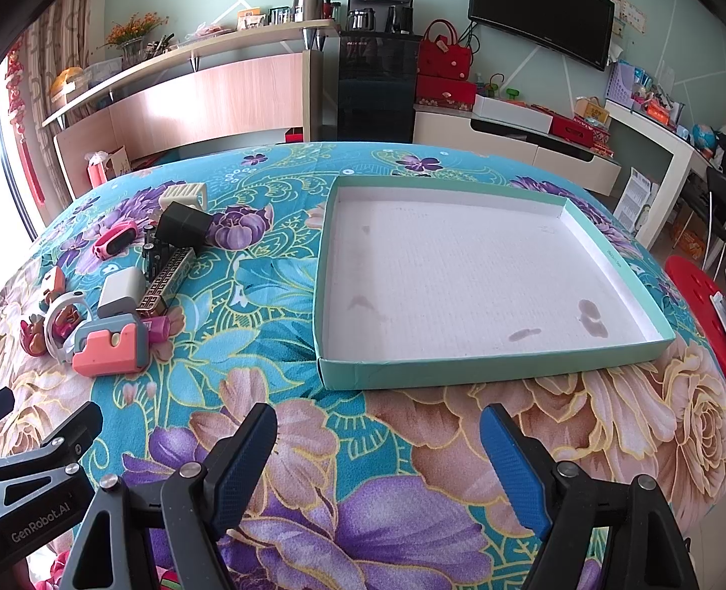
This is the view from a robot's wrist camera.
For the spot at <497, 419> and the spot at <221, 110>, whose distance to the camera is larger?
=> The spot at <221, 110>
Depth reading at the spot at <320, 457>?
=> 14.1 cm
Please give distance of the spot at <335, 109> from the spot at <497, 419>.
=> 164.8 cm
